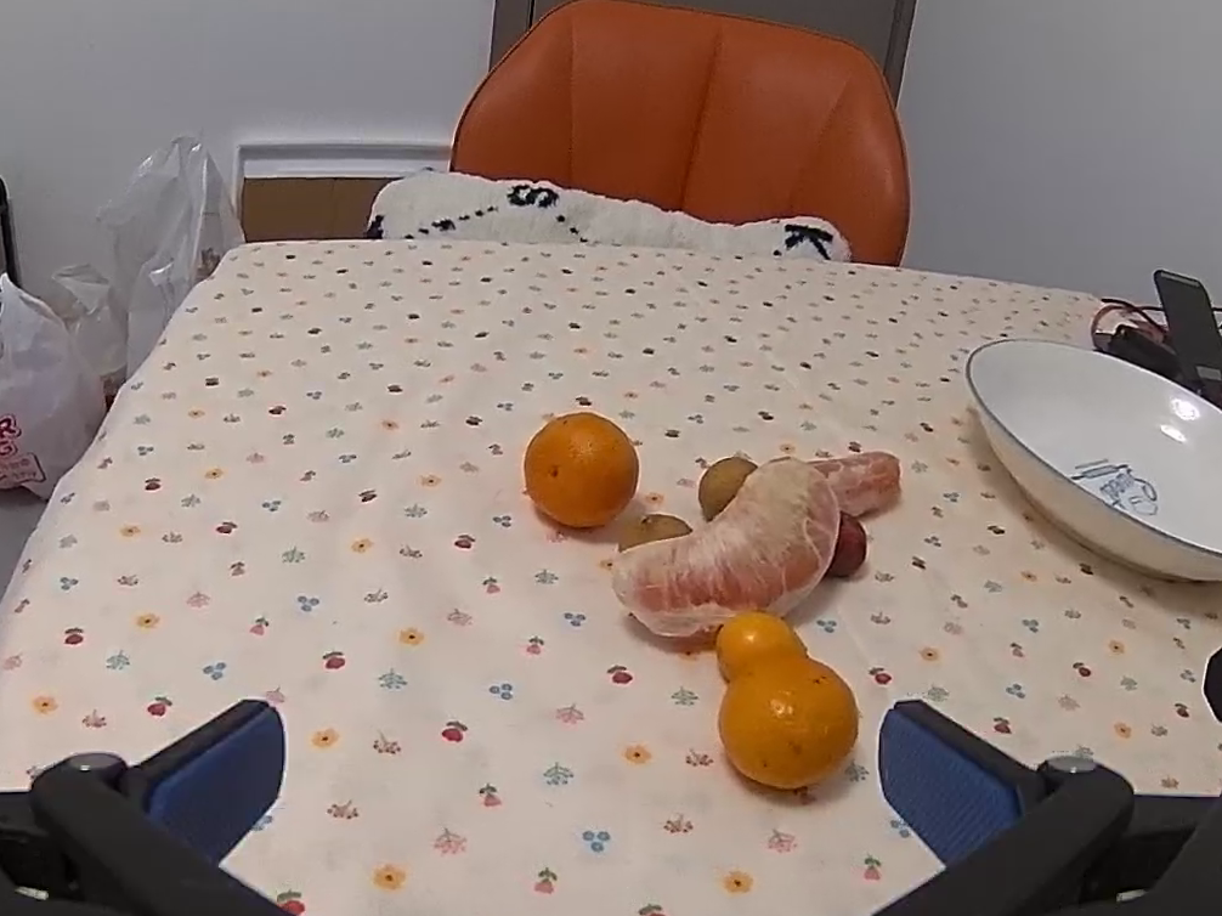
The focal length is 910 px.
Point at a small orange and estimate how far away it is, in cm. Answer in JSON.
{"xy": [759, 645], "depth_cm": 26.9}
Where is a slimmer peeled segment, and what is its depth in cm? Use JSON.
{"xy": [863, 481], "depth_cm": 35.5}
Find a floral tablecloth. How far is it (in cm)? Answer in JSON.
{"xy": [356, 461], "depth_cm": 35.8}
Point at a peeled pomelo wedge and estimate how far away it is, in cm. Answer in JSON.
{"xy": [735, 558], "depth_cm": 29.1}
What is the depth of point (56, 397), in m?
1.310
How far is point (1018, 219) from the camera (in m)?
1.445
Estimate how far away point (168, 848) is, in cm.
7.4
